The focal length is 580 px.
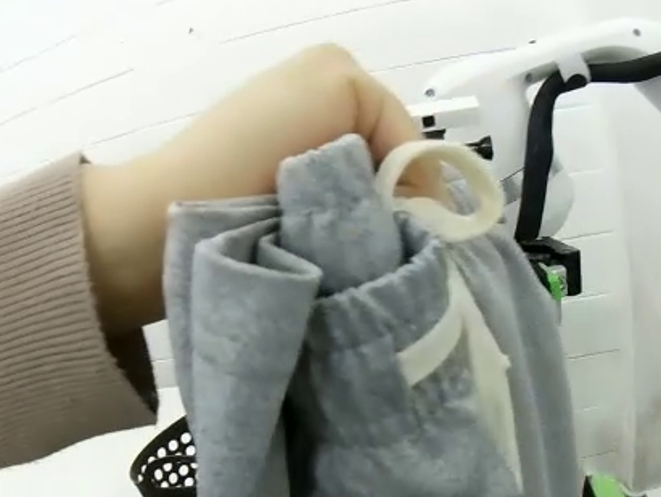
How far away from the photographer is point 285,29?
1.652 meters

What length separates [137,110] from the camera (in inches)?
68.23

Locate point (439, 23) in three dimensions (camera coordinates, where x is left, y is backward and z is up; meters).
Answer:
(-0.312, -1.603, 0.667)

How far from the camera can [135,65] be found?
1710 mm

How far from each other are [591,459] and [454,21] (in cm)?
144.2

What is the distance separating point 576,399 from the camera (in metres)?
1.661

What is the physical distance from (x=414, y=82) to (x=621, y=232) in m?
0.750

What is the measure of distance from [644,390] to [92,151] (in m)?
1.927

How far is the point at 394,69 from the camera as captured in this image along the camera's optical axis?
163.7 centimetres

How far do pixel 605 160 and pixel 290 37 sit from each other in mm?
985

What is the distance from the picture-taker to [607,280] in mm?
1592

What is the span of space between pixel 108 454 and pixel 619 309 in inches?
57.39

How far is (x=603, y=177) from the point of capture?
1548 millimetres

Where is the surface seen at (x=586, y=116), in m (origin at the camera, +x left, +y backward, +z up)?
(-0.723, -1.527, 0.391)

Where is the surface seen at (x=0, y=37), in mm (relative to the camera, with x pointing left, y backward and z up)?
(1157, -1728, 763)

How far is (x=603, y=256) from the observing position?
5.202ft

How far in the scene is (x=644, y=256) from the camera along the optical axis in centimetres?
155.9
